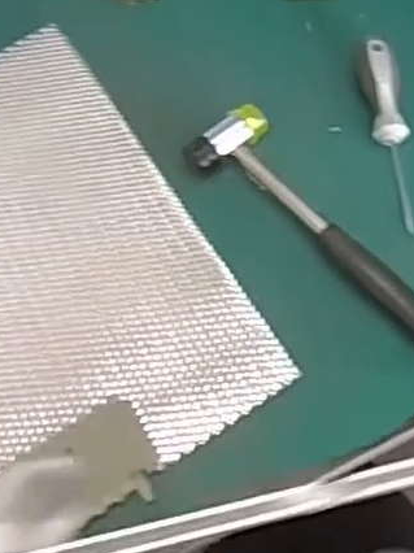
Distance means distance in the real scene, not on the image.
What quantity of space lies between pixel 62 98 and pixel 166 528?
34.5 cm

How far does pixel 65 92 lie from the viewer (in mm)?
573

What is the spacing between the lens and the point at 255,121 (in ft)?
1.801

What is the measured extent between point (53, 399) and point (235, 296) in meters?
0.127

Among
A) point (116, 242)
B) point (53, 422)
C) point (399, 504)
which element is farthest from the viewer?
point (399, 504)

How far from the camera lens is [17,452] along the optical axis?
1.570 feet

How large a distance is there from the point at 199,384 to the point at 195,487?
5.9 centimetres

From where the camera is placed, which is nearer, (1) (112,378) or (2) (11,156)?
(1) (112,378)

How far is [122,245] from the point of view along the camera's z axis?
1.757ft

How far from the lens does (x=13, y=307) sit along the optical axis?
1.712ft

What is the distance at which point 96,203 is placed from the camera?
0.547m

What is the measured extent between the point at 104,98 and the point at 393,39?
0.889ft

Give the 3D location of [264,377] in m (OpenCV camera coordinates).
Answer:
(0.034, 0.060, 0.483)

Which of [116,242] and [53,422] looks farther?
[116,242]

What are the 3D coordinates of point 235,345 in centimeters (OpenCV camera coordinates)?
(1.8, 4.2, 49.5)

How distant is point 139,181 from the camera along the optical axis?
546 millimetres

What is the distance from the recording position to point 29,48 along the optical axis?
0.591 m

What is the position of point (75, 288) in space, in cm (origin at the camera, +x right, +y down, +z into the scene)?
(-8.6, 0.7, 52.8)

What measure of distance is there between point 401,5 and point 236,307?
32.4 cm

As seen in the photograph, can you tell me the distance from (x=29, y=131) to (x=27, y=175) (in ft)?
0.116

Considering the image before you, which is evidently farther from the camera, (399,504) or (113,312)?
(399,504)

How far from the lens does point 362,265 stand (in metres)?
0.501

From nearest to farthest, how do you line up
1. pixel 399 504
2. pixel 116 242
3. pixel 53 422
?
pixel 53 422 < pixel 116 242 < pixel 399 504
